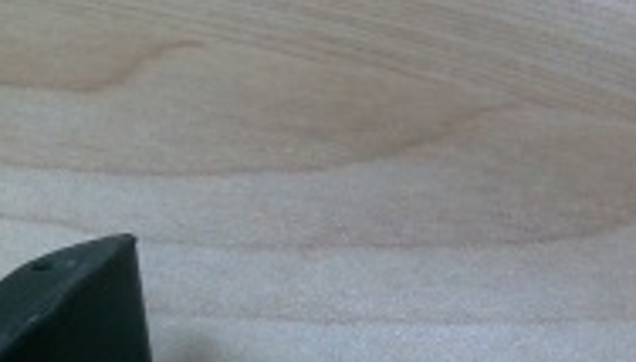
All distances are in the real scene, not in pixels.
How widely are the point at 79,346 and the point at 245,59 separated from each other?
6.4 centimetres

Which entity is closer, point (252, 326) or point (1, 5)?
point (252, 326)

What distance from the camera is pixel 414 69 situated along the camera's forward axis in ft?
0.392

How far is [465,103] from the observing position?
115mm

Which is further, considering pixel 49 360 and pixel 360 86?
pixel 360 86

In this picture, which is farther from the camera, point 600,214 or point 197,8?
point 197,8

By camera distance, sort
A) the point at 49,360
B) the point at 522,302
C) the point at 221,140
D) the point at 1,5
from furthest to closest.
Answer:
the point at 1,5 > the point at 221,140 > the point at 522,302 > the point at 49,360

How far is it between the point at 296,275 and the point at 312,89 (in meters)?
0.032

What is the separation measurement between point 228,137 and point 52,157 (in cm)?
2.7

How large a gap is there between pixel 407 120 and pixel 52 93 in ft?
0.189

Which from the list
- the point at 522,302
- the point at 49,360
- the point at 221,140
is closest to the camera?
the point at 49,360

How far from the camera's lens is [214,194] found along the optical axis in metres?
0.114

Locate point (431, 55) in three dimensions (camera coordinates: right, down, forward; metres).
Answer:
(0.019, -0.021, 0.121)

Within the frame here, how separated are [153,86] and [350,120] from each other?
0.033 meters

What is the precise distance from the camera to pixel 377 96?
11.8cm

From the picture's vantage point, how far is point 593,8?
12.0 cm

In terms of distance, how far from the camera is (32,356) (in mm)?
68

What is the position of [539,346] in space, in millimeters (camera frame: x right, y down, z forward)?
(29, 22, 94)

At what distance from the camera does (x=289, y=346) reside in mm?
100

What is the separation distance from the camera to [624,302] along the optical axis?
95mm

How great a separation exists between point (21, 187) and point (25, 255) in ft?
0.038

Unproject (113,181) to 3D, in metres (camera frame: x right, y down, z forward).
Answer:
(-0.030, 0.000, 0.117)

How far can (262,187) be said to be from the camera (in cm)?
11.3
